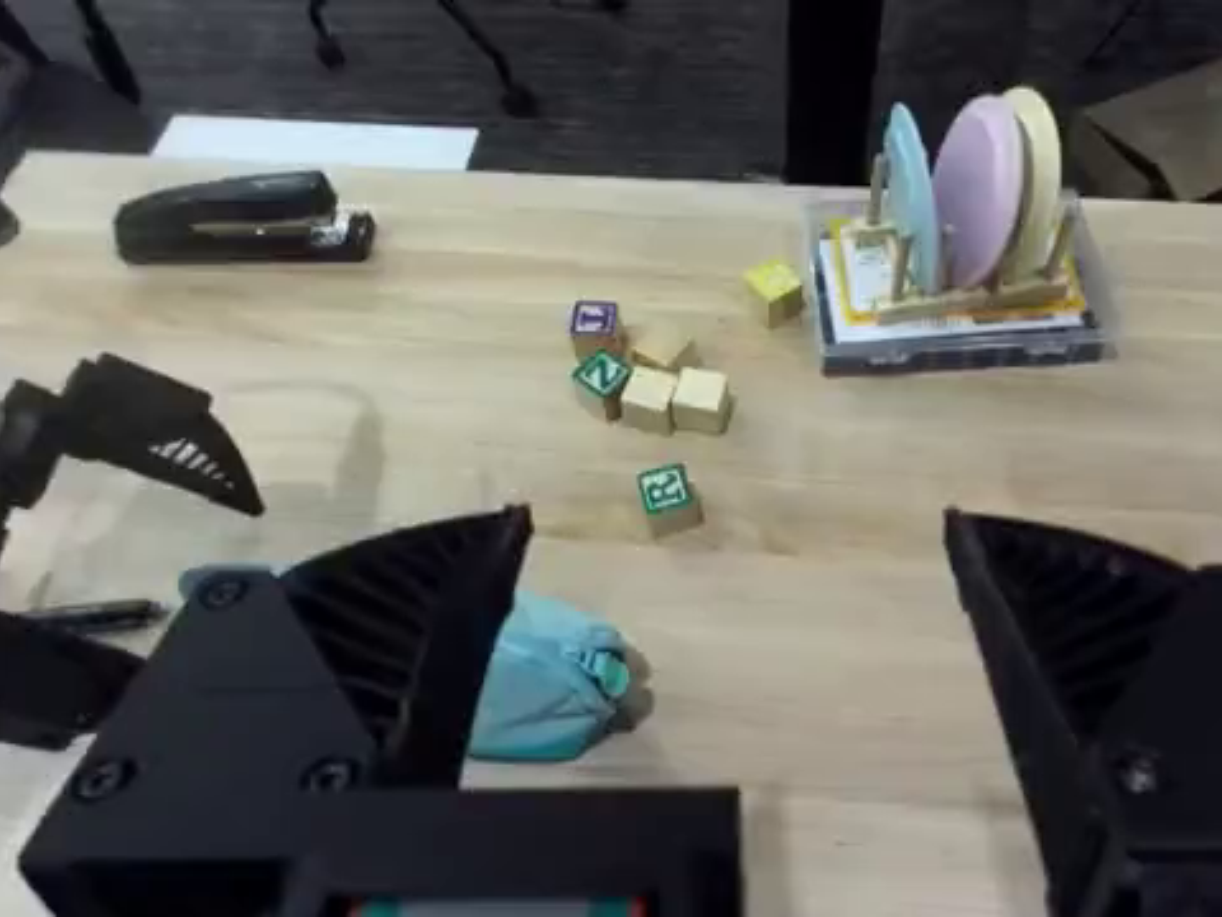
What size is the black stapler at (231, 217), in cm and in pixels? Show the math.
Actual size ≈ 17.8 cm
Endpoints: (115, 220), (370, 215)
Size in the image = √((370 - 115)² + (220 - 215)²) = 255 px
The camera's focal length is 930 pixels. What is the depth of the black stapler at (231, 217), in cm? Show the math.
Distance from the camera = focal length · actual size / size in the image = 930 · 17.8 / 255 = 64.9 cm
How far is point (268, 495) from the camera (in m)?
0.590
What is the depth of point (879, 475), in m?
0.586
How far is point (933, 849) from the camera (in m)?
0.472
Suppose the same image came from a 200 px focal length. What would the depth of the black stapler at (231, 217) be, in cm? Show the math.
Distance from the camera = focal length · actual size / size in the image = 200 · 17.8 / 255 = 14.0 cm
